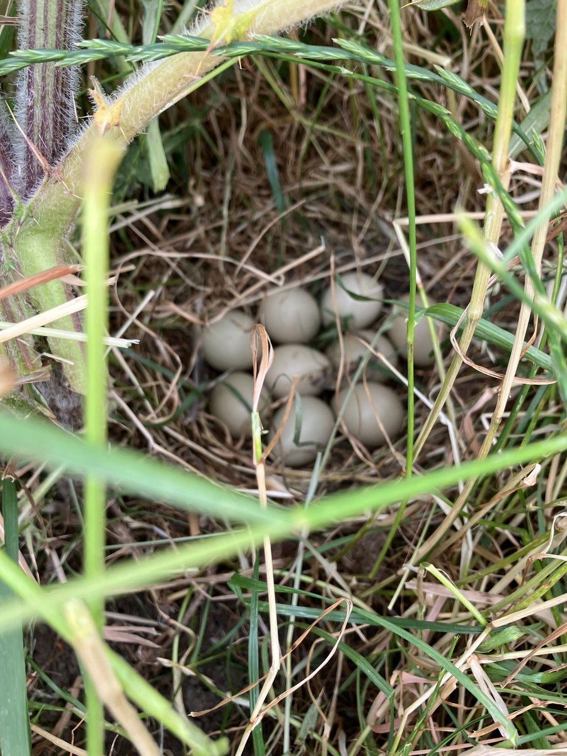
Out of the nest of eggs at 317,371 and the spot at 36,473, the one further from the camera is the nest of eggs at 317,371.
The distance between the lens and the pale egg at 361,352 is 0.56 m.
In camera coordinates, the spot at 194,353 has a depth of 0.56 m.
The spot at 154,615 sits 0.44 m from the camera.
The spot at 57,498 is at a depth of 0.45 m.
